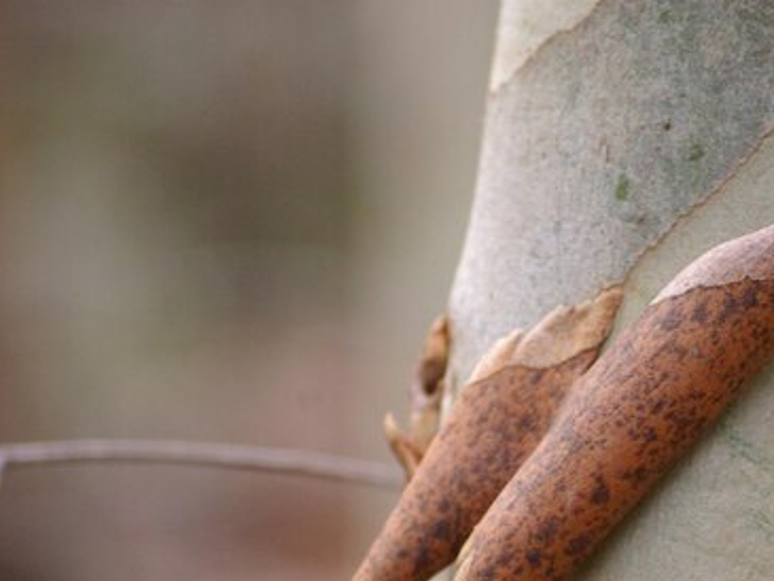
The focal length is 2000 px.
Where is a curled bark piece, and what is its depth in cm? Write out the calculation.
Position in the image: (423, 401)
Edge pixels: (403, 469), (446, 319)
Size in the image = √((446 - 403)² + (469 - 319)²) = 156 px
Real size ≈ 3.0 cm
Distance from the camera = focal length × real size / size in the image = 2000 × 3.0 / 156 = 38.5 cm
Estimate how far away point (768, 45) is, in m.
0.342
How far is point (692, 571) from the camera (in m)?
0.339
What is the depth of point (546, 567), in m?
0.331
